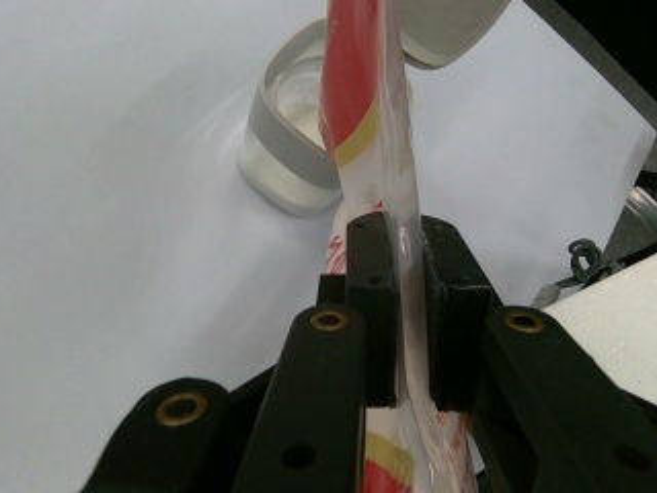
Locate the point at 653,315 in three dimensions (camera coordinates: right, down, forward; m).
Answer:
(0.085, 0.018, 0.111)

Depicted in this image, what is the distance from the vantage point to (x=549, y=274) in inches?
14.57

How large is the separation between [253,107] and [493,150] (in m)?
0.231

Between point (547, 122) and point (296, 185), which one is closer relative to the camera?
point (296, 185)

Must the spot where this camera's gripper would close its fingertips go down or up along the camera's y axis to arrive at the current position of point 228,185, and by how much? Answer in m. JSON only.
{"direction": "up", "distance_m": 0.043}

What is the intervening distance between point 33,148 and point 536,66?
1.352ft

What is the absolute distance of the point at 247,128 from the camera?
11.01 inches

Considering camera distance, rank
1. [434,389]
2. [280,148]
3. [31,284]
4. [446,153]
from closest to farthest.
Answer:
[434,389], [280,148], [31,284], [446,153]

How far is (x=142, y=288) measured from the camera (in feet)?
0.913

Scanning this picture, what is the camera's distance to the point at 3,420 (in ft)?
0.805

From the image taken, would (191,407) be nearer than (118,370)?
Yes

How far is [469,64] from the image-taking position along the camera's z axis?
1.265ft

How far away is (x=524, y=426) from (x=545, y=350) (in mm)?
12

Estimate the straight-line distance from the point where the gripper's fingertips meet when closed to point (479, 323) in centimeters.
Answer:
3.5

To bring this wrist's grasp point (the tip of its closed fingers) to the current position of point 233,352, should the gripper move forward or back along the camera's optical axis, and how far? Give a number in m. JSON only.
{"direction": "forward", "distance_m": 0.175}

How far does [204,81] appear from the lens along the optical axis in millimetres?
316

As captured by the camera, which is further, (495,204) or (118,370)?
(495,204)

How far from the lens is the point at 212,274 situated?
0.957 feet

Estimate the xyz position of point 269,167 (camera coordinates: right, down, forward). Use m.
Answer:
(-0.036, -0.049, 0.277)

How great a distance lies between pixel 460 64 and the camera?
1.257ft

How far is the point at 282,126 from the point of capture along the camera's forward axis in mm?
218

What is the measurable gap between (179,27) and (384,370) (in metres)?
0.316

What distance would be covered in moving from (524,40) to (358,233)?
403 mm

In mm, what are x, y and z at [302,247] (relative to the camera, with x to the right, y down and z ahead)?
(-17, 1, 312)

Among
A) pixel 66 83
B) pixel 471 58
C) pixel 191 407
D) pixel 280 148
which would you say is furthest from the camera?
pixel 471 58

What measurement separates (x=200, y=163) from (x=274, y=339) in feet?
0.419

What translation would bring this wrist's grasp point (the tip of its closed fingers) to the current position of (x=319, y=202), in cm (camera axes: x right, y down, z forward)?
(-2.2, -3.0, 17.7)
